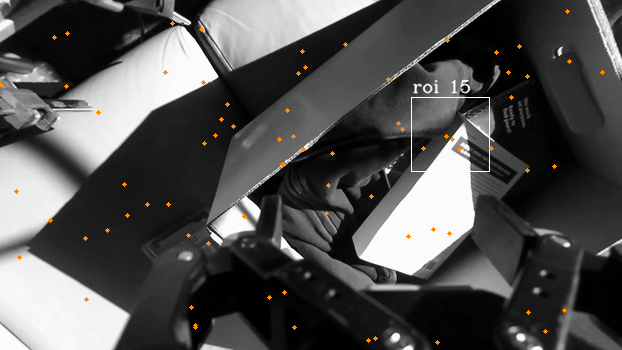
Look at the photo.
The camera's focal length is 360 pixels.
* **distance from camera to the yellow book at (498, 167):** 449 mm
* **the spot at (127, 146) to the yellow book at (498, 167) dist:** 542 mm
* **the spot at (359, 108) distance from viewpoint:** 340 mm
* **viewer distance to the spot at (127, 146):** 566 mm
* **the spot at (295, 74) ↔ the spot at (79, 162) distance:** 367 mm
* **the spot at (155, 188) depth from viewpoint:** 581 mm
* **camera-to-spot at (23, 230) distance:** 572 mm
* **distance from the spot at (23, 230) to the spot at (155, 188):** 218 mm
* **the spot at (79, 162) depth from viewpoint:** 561 mm
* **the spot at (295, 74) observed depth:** 576 mm
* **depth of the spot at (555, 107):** 449 mm
